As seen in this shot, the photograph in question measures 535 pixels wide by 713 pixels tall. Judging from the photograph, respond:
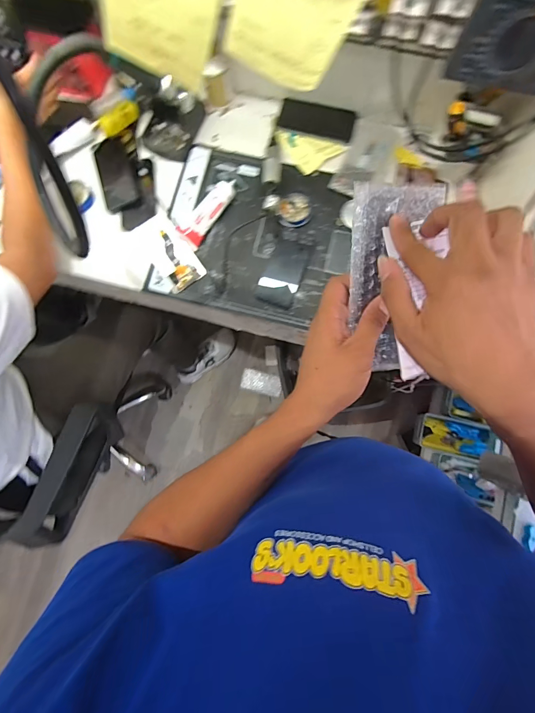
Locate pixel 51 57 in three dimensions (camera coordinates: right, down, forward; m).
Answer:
(-0.269, -0.374, 0.430)

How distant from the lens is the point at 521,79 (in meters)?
0.287

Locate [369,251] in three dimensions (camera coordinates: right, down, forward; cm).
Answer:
(9.2, -9.5, 31.3)

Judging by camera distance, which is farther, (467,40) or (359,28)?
(359,28)

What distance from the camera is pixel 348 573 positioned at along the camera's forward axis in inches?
7.10

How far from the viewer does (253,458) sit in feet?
1.104

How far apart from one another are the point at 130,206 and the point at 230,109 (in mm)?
294

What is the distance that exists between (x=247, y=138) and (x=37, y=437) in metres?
0.796

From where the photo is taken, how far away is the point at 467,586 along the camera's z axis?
0.603ft

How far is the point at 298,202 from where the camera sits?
2.235 feet

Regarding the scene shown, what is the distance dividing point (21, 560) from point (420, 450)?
1518 millimetres

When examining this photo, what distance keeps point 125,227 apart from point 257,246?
0.877ft

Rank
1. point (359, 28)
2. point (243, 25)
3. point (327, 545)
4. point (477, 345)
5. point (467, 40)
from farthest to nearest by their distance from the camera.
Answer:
point (359, 28)
point (243, 25)
point (467, 40)
point (477, 345)
point (327, 545)

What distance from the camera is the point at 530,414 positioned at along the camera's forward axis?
0.809 ft

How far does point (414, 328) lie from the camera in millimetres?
265

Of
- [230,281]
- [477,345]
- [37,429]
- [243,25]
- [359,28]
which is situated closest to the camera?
[477,345]

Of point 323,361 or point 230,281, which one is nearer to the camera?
point 323,361

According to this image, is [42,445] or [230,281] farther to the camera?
[42,445]

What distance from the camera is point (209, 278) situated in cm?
67.6

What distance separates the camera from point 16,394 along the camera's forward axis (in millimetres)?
739

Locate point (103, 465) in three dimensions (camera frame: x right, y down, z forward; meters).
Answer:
(-0.475, 0.316, 1.001)

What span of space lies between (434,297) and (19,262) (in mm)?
625

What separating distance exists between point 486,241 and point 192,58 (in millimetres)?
356
